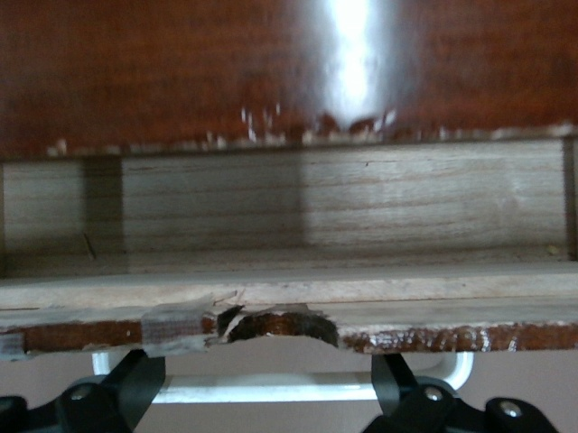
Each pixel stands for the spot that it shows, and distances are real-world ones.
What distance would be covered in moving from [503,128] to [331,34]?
0.177 feet

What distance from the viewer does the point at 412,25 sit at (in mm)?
97

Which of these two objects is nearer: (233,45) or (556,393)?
(233,45)

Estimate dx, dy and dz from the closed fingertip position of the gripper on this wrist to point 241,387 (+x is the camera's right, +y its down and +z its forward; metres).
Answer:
(-0.016, 0.024, 0.016)

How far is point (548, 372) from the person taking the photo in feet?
0.961

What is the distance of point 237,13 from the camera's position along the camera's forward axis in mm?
98

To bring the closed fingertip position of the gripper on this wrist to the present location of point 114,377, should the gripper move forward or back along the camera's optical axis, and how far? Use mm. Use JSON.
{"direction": "back", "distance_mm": 49}

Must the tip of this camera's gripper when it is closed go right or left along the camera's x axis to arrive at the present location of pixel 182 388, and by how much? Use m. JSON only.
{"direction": "left", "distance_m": 0.046}

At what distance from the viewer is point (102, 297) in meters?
0.102

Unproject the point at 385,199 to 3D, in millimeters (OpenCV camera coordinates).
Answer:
(40, -9, 149)

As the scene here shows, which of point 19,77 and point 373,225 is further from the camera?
point 373,225

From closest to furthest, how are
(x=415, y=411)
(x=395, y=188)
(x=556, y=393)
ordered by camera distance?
(x=415, y=411), (x=395, y=188), (x=556, y=393)

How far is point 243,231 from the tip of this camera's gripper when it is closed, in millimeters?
60

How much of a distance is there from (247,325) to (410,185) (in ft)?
0.305

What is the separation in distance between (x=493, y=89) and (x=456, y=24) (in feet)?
0.069

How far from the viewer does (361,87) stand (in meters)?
0.096

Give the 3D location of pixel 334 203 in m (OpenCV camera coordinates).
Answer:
(0.018, -0.007, 0.149)

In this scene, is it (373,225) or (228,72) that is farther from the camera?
(373,225)

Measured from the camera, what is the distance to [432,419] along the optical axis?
9.2 centimetres

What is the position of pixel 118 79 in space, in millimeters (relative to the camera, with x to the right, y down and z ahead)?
(-49, -40, 98)

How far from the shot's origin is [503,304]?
0.096 m

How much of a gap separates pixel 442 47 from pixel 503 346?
8.2cm

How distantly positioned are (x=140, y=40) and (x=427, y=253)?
0.428 feet

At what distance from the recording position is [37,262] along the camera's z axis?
154 mm

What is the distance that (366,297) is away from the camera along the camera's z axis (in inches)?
3.93

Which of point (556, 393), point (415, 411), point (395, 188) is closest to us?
point (415, 411)

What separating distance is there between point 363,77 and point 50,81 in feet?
0.291
